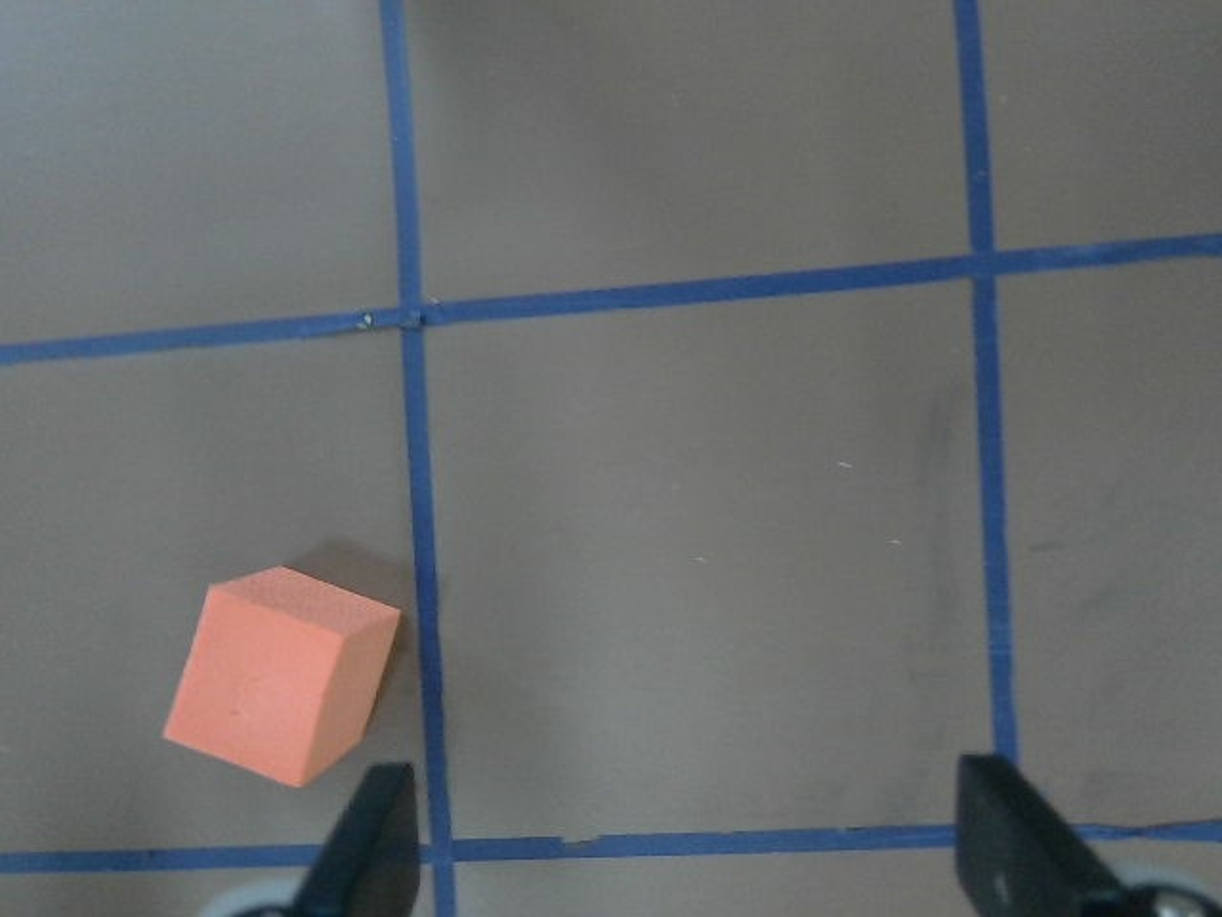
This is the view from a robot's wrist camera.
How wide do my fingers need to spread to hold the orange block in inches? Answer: 3.0
